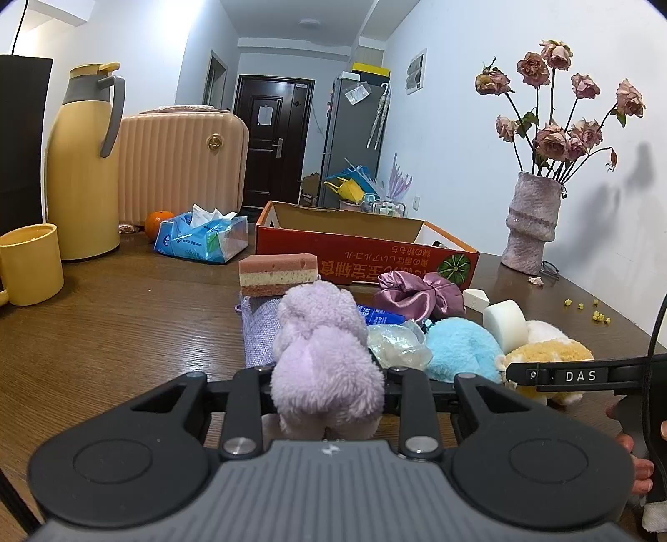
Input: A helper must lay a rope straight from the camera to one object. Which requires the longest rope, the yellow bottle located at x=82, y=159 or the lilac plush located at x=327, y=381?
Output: the yellow bottle
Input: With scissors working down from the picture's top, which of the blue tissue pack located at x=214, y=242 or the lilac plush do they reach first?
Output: the blue tissue pack
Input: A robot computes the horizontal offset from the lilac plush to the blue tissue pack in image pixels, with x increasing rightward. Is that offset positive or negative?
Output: negative
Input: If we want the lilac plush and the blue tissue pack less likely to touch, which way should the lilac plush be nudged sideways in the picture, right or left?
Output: right
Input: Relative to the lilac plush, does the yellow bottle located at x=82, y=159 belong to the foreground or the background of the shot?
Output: the background
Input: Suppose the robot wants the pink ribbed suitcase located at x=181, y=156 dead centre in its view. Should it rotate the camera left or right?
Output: left
